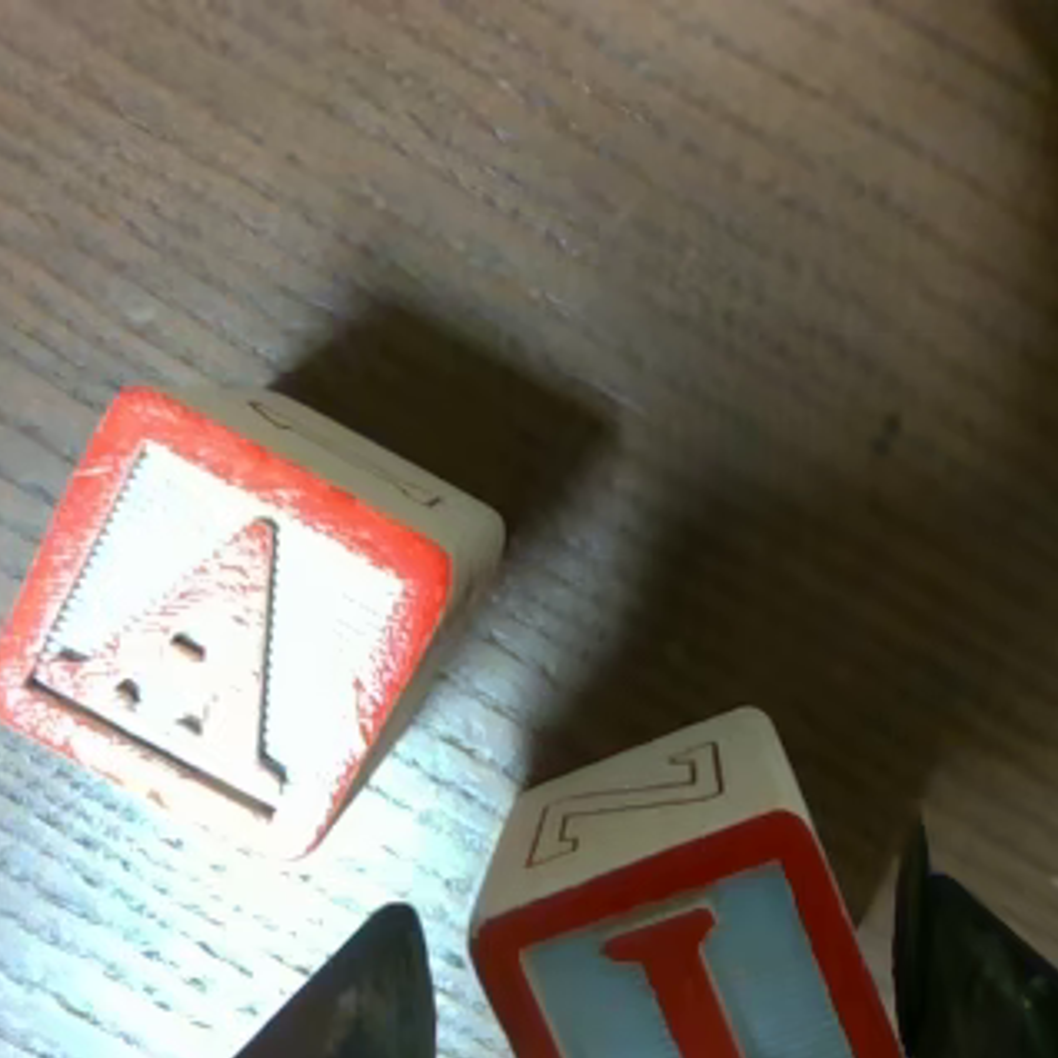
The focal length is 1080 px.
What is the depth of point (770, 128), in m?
0.107
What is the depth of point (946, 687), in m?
0.116
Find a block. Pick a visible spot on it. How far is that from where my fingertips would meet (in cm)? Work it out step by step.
Where the fingertips would meet: pixel (639, 991), depth ≈ 9.5 cm
Block: pixel (677, 983), depth ≈ 8.7 cm
Ahead = object depth - fingertip depth = 8.7 - 9.5 = -0.8 cm
Right of the fingertips ≈ 0.3 cm
Down from the fingertips ≈ -0.3 cm
Distance = √(ahead² + right² + down²) = √((-0.8)² + 0.3² + (-0.3)²) = 0.9 cm
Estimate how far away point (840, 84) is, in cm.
10.6
